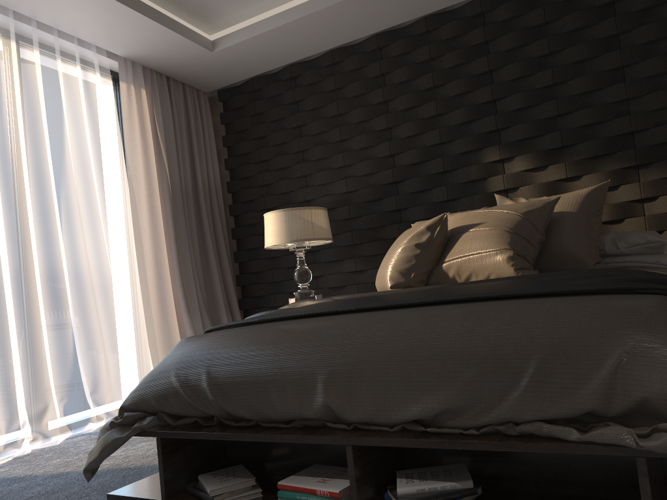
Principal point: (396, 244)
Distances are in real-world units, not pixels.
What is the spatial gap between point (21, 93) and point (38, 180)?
521 mm

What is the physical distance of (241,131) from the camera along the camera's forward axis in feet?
15.9

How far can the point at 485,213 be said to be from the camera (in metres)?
2.84

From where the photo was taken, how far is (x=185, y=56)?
421 cm

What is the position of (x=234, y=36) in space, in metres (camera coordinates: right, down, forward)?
(-1.16, -1.48, 4.09)

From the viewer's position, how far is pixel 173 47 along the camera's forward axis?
13.2 ft

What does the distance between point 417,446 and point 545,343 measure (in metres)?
0.44

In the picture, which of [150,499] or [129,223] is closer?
[150,499]

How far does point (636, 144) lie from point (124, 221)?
336cm

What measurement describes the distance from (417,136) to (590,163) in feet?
3.97

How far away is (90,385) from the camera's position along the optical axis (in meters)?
3.56

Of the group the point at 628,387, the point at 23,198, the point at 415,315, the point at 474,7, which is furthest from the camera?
the point at 474,7

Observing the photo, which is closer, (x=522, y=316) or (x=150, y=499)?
(x=522, y=316)

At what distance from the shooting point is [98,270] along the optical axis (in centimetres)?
370

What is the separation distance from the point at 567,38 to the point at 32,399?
3757 millimetres

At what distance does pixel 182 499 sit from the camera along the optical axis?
6.51ft

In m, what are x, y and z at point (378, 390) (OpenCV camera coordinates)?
(-0.05, 0.42, 1.63)

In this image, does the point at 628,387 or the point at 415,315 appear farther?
the point at 415,315

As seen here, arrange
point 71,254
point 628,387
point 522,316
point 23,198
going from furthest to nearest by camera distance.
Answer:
1. point 71,254
2. point 23,198
3. point 522,316
4. point 628,387

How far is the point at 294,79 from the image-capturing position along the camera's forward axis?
4.58 meters

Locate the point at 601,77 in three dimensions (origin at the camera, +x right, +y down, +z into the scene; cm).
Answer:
(123, -100, 344)

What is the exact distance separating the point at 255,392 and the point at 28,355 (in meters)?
2.07

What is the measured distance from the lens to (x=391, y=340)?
1.68 metres
